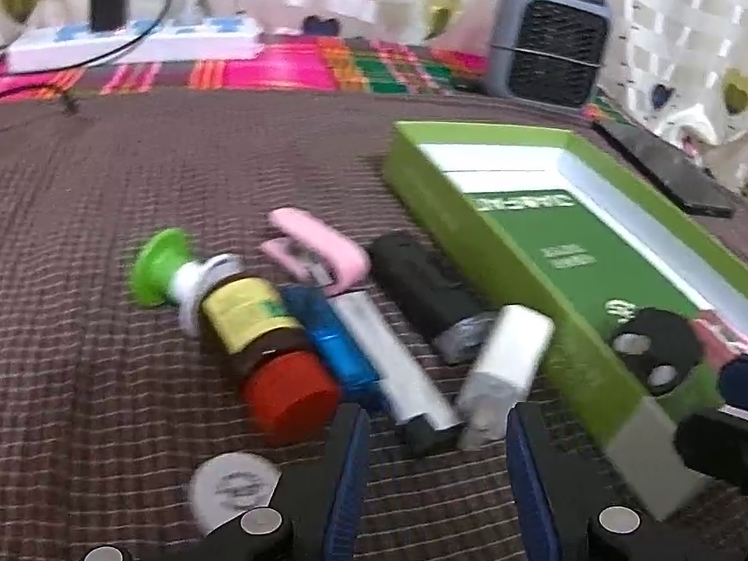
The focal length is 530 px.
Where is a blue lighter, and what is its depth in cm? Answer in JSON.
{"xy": [350, 366], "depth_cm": 17.7}
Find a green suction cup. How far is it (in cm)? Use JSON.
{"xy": [163, 253], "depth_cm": 18.6}
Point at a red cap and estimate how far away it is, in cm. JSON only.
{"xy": [293, 398], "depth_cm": 15.4}
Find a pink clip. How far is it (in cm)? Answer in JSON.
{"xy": [316, 253], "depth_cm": 22.0}
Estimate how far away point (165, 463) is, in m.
0.148
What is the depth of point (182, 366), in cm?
17.9
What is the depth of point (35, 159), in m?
0.256
